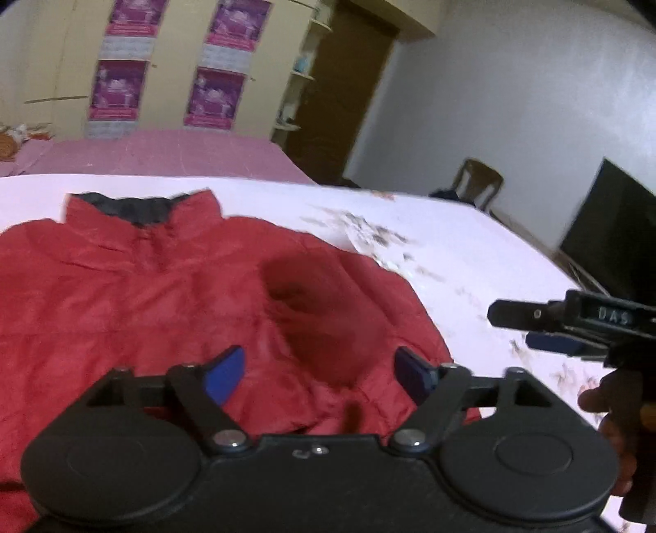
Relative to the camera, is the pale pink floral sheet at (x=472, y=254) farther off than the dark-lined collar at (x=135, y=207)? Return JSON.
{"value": true}
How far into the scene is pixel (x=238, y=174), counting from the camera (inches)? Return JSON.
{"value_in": 49}
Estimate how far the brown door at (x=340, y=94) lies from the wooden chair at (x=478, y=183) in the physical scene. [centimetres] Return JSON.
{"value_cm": 167}
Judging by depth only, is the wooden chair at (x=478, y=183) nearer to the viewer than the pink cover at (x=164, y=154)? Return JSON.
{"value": false}
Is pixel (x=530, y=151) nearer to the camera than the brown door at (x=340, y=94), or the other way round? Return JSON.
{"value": "pixel (x=530, y=151)"}
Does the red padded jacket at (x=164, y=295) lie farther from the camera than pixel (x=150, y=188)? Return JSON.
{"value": false}
